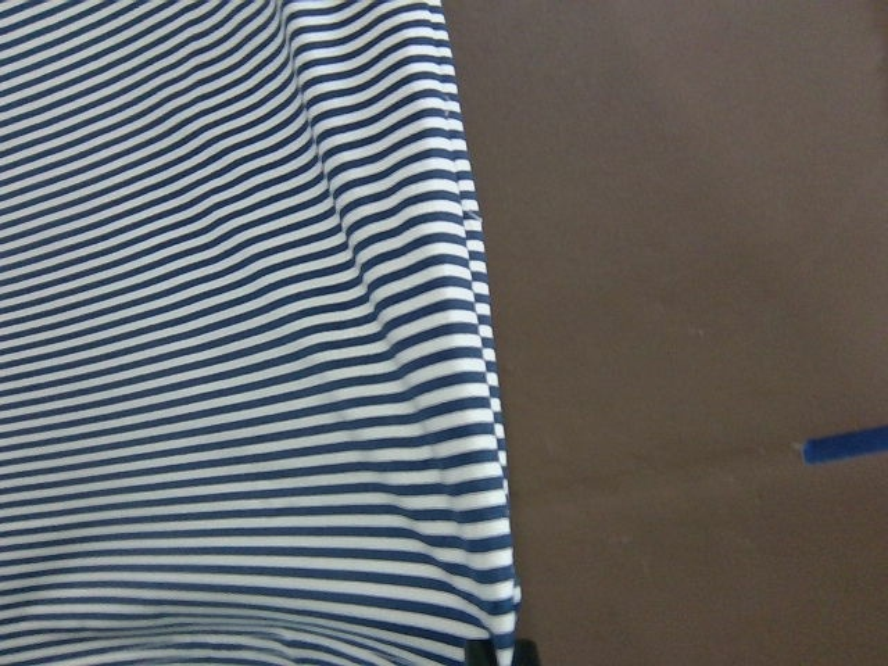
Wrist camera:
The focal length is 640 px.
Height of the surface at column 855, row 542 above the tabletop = 0.0 cm
